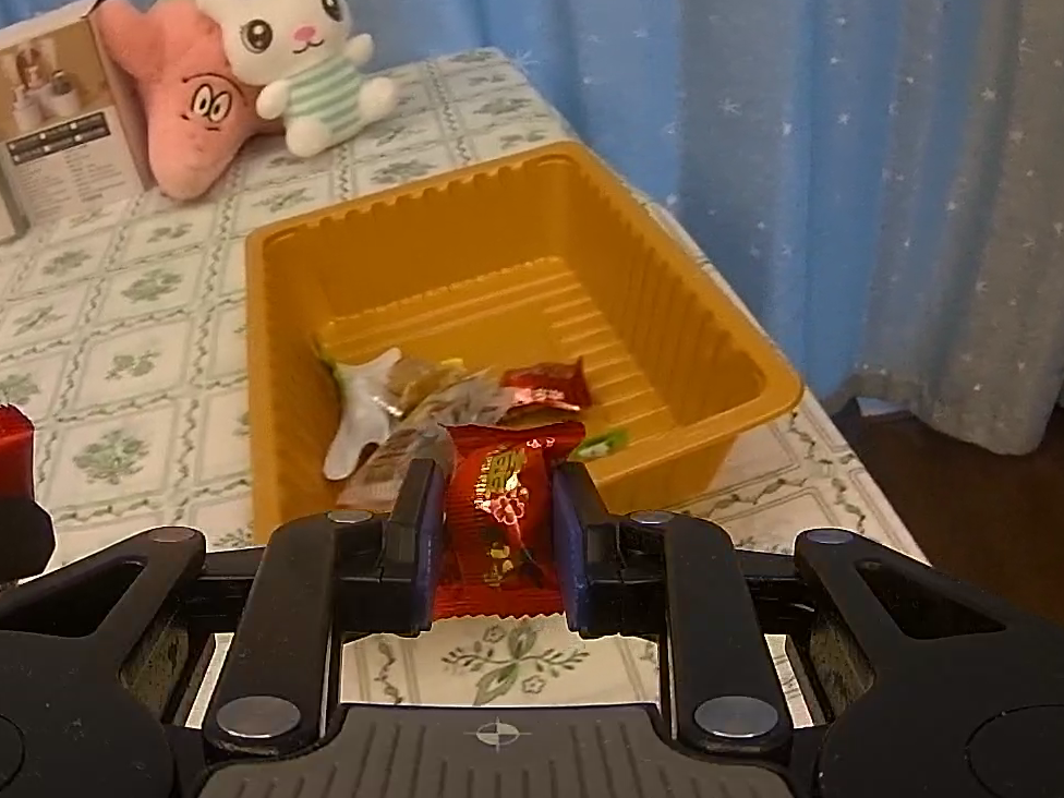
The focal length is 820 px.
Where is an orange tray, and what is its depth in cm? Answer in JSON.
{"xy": [526, 257], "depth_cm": 52.4}
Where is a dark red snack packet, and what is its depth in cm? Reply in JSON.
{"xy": [495, 568], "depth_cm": 13.0}
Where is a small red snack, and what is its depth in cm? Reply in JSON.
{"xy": [543, 386], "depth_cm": 39.8}
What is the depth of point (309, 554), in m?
0.086
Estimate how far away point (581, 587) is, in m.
0.093
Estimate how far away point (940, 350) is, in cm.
119.4
